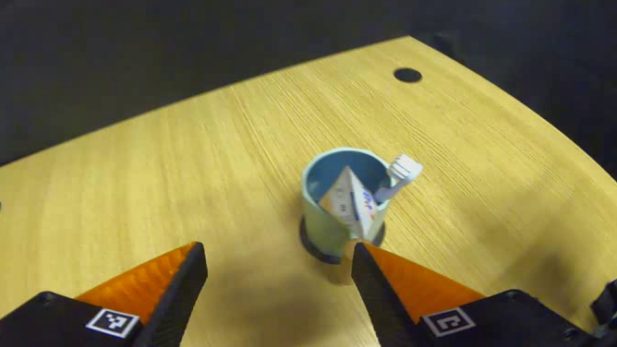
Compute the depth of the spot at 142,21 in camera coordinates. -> About 0.27 metres from the camera.
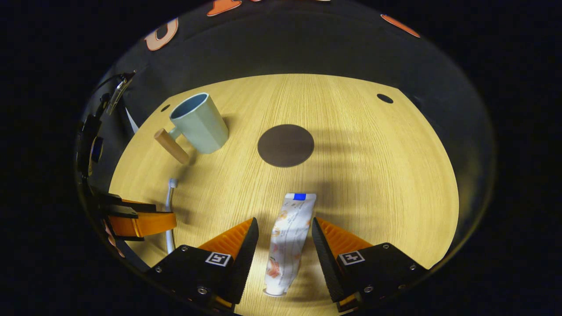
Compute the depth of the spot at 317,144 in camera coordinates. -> About 0.22 metres from the camera.
